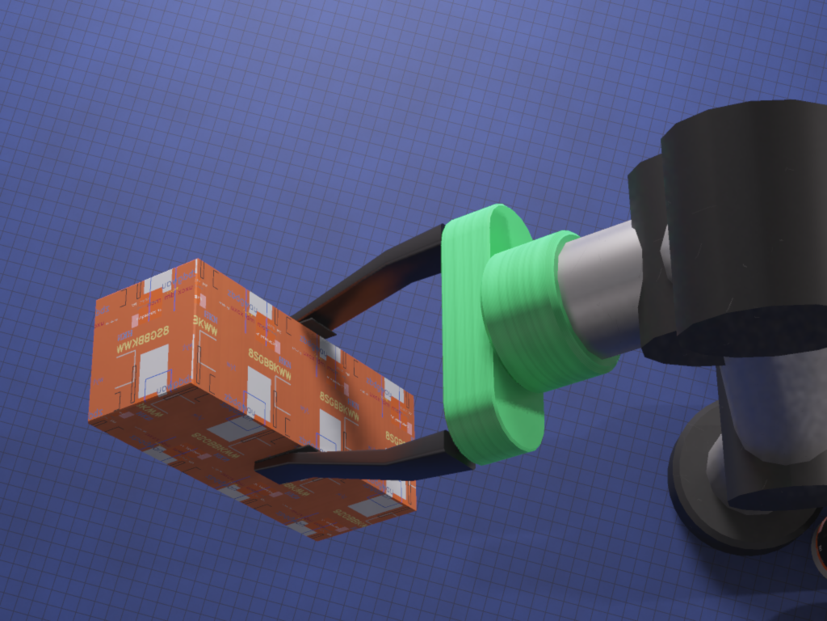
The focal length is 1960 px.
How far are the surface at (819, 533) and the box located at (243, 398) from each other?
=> around 47 centimetres
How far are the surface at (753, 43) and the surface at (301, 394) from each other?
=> around 54 centimetres
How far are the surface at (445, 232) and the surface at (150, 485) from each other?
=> around 40 centimetres
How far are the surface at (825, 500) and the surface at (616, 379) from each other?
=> around 21 centimetres
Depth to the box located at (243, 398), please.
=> around 99 centimetres
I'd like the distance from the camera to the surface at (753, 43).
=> around 141 centimetres
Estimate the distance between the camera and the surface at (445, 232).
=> around 100 centimetres
